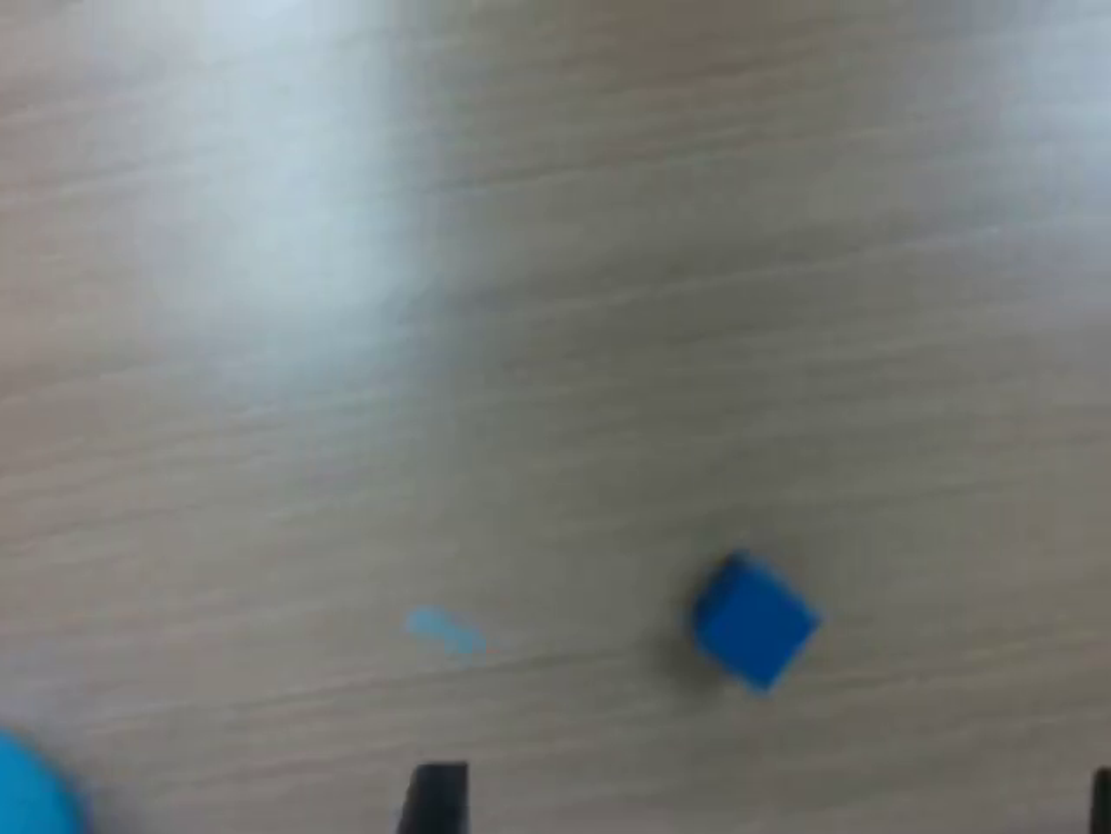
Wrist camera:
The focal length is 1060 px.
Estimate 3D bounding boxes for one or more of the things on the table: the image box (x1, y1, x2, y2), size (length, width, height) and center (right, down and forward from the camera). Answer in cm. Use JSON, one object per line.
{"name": "blue cube", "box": [693, 554, 819, 692], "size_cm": [2.9, 2.8, 2.3], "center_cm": [5.6, 5.8, 31.0]}

